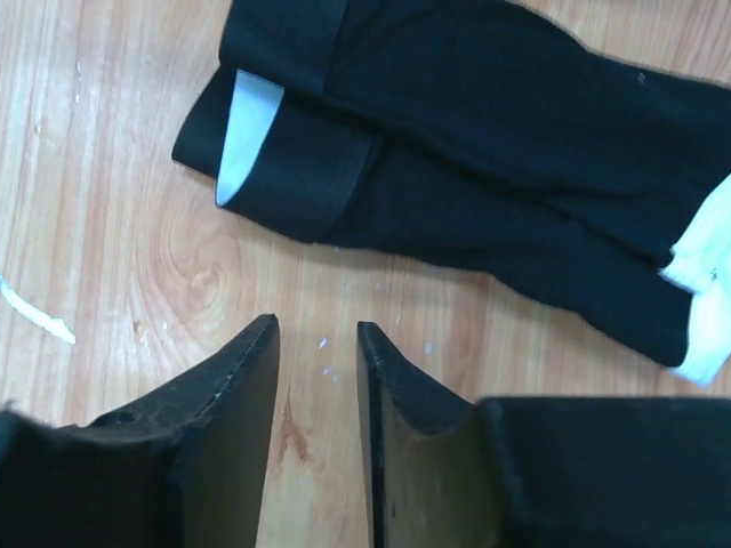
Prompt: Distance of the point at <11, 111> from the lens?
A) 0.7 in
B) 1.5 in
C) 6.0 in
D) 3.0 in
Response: C

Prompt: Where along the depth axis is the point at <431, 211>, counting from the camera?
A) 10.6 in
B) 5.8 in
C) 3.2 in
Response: B

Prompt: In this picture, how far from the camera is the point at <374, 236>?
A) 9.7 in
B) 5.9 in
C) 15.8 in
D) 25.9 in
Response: B

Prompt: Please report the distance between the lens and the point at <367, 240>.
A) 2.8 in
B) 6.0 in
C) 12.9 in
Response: B

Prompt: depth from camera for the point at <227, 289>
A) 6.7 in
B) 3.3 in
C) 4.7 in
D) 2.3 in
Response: A

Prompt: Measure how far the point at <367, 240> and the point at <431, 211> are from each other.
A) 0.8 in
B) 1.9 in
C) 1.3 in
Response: A

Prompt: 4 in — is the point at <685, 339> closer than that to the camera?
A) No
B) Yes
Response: A

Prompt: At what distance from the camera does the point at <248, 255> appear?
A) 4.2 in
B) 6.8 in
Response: B

